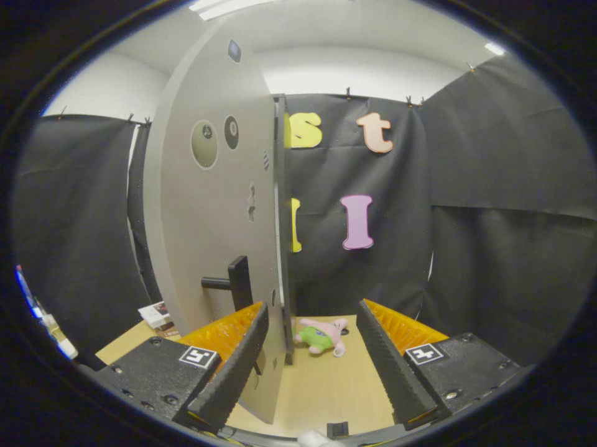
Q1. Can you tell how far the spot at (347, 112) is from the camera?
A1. Roughly 0.995 m

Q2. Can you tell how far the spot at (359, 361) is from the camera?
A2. Roughly 0.526 m

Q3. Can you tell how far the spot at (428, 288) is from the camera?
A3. Roughly 0.964 m

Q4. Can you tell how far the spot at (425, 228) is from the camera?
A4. Roughly 0.987 m

